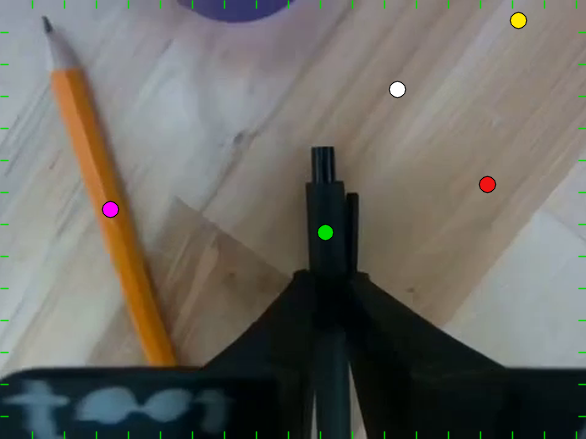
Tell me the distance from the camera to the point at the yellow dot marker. Estimated at 4.1 inches.
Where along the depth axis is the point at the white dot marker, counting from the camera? The camera is 4.2 inches from the point at the white dot marker.
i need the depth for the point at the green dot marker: Its depth is about 4.0 inches.
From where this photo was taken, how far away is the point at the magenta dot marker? About 4.1 inches.
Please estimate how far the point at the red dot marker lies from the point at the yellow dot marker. approx 1.7 inches
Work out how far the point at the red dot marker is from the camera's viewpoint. The point at the red dot marker sits about 4.3 inches away.
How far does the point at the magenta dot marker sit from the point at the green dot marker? 2.2 inches
